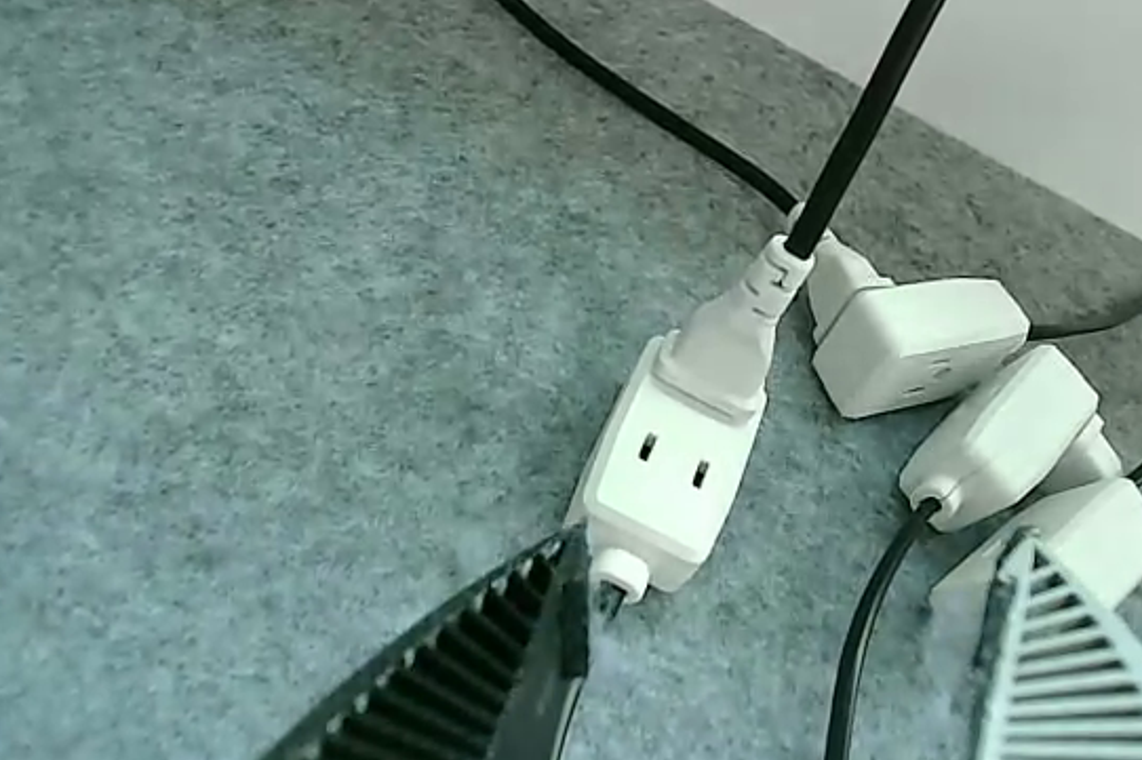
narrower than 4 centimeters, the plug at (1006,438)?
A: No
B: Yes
B
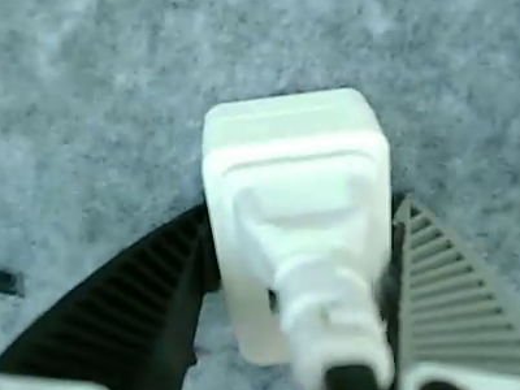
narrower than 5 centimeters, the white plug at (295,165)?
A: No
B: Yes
B
